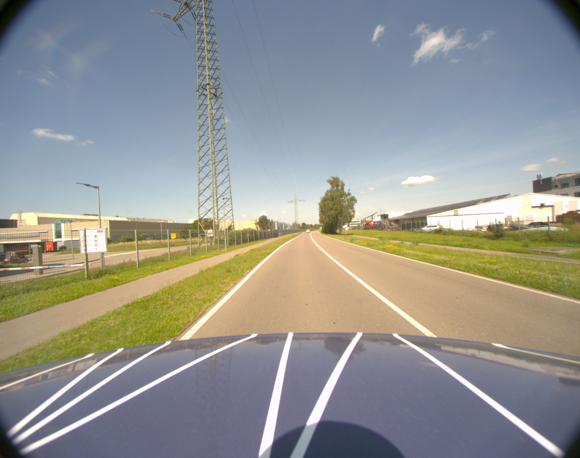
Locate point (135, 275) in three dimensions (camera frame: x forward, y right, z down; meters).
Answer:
(9.31, -7.11, 2.03)

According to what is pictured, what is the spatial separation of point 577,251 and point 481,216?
3658 centimetres

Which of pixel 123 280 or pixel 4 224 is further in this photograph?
pixel 4 224

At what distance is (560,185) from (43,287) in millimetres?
95562

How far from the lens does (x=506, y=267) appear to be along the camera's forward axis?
254 inches

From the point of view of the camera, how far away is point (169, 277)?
849cm

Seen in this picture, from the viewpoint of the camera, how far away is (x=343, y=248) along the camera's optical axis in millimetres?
16891

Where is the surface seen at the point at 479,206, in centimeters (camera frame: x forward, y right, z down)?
(4359, 4027, -539)

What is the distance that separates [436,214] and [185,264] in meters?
50.4

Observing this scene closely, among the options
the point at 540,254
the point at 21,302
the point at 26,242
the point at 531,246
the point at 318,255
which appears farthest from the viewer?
the point at 531,246

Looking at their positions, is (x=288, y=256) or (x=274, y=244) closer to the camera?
(x=288, y=256)

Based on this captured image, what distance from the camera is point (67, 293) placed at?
6.28m

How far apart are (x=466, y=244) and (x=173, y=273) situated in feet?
85.1

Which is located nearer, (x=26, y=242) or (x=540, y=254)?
(x=26, y=242)

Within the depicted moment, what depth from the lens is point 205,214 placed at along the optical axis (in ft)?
99.3

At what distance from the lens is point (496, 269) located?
6824 mm

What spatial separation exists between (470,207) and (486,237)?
85.9ft

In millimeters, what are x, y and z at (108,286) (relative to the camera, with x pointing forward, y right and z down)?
(7004, -6279, 1909)

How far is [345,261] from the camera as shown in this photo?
1038 cm

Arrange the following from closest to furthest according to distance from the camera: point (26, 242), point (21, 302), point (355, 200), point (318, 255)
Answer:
point (21, 302) → point (26, 242) → point (318, 255) → point (355, 200)

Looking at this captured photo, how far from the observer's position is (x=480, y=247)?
18984mm

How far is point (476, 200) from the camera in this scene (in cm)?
4640

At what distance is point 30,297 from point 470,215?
60.2m
